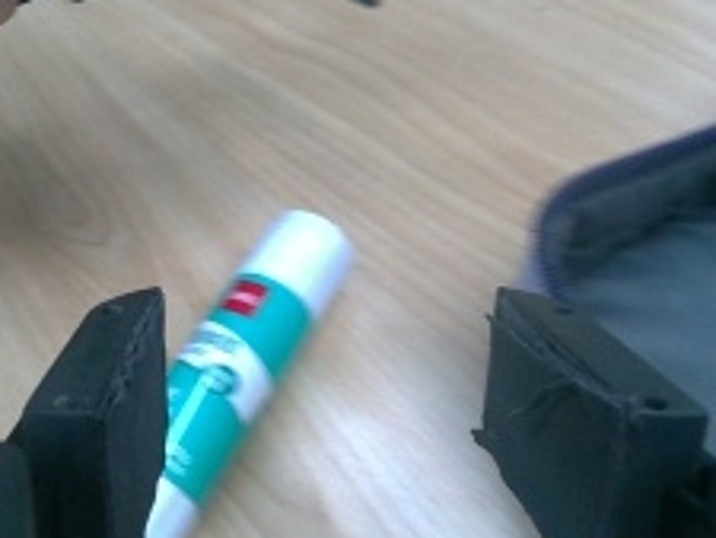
Tell me the distance from the viewpoint to the spot at pixel (389, 491).
Answer: 6.3 in
Who's closer to the camera, the spot at pixel (434, 33) or the spot at pixel (450, 253)?
Answer: The spot at pixel (450, 253)
Depth ordering question: the spot at pixel (641, 208) in front of the spot at pixel (27, 100) relative to the camera?
Answer: Yes
Estimate the camera's range to the spot at pixel (303, 514).
Answer: 6.2 in
Is the spot at pixel (393, 288) more distant from the camera than 10 in?
Answer: No
How much is the distance from the spot at pixel (393, 288) to the spot at pixel (450, 253)?
Answer: 0.9 in
How far is it from the spot at pixel (389, 491) over to the spot at pixel (641, 208)?
Answer: 3.8 in
How far are the spot at pixel (434, 33) and the spot at pixel (303, 514) from each other?
Answer: 8.4 in
